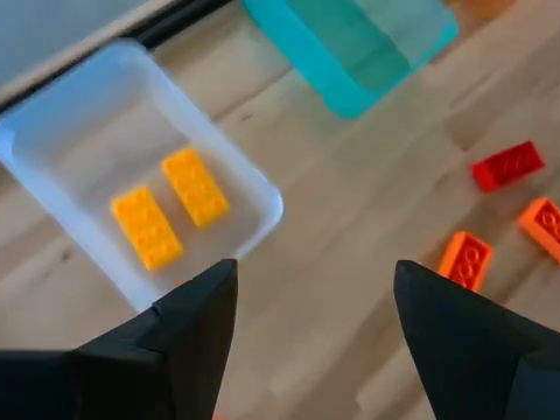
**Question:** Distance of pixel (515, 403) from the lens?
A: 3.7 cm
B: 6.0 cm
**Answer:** B: 6.0 cm

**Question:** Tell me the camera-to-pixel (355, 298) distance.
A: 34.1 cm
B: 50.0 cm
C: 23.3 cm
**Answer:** A: 34.1 cm

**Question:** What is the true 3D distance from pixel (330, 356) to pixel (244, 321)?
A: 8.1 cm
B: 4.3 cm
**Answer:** A: 8.1 cm

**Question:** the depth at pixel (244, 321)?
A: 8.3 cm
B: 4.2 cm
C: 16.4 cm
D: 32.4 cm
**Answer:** D: 32.4 cm

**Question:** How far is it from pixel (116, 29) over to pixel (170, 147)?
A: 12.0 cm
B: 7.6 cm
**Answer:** A: 12.0 cm

